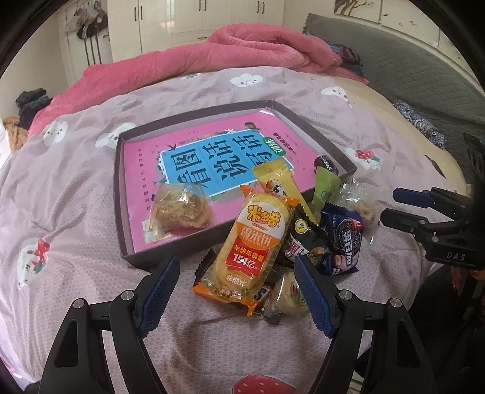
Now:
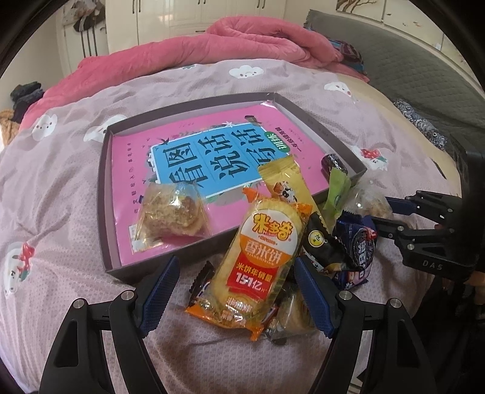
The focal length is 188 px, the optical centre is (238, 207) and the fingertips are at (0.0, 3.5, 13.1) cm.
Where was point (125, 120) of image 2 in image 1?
[134, 128]
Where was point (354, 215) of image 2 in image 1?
[338, 207]
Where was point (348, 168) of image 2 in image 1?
[338, 168]
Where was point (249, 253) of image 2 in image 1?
[244, 237]
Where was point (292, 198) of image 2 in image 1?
[282, 193]
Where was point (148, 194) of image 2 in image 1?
[159, 193]
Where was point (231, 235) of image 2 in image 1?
[230, 225]
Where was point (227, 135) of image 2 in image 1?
[228, 141]
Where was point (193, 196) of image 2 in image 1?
[199, 194]
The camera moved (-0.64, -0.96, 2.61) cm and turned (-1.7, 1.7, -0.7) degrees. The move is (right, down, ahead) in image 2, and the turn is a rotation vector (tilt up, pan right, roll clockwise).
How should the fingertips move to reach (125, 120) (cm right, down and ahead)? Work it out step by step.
In image 1: (134, 128)
Lens distortion: too large to triangulate
Estimated depth: about 22.2 cm
Right of the camera: about -17.2 cm
Down from the camera: about -13.2 cm
Offset = (right, down, depth) - fingertips = (-17.2, -13.2, 22.2) - (0.0, 3.5, 13.1) = (-17.2, -16.7, 9.1) cm
Between the fingers? no
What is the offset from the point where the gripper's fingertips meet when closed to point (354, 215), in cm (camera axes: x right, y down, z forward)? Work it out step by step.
In image 1: (338, 207)
Lens distortion: too large to triangulate
Estimated depth: about 12.6 cm
Right of the camera: about 9.0 cm
Down from the camera: about 0.6 cm
Offset = (right, down, depth) - fingertips = (9.0, 0.6, 12.6) - (0.0, 3.5, 13.1) = (9.0, -2.9, -0.5) cm
Between the fingers? no
